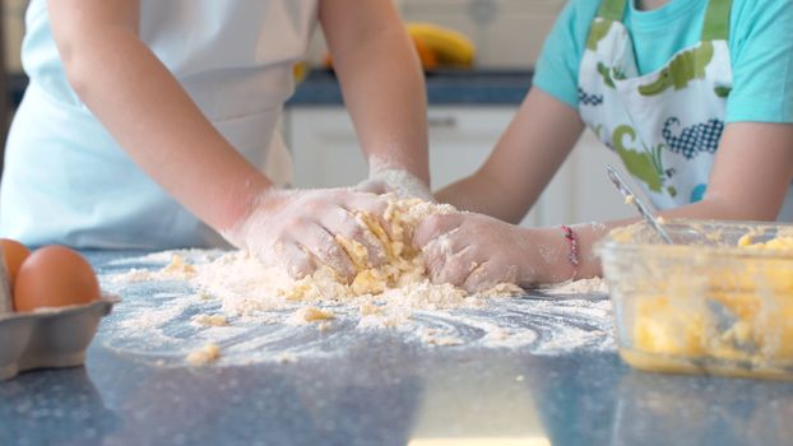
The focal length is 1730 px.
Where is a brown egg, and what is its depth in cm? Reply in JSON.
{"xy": [55, 279], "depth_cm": 97.9}
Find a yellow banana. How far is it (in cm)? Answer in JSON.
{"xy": [444, 43], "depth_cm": 273.1}
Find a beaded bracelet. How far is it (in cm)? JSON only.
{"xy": [573, 249], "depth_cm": 127.5}
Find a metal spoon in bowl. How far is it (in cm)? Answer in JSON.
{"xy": [636, 203], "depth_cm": 110.1}
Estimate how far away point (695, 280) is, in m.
0.965
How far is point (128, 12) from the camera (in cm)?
136.6
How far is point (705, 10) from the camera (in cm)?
146.2
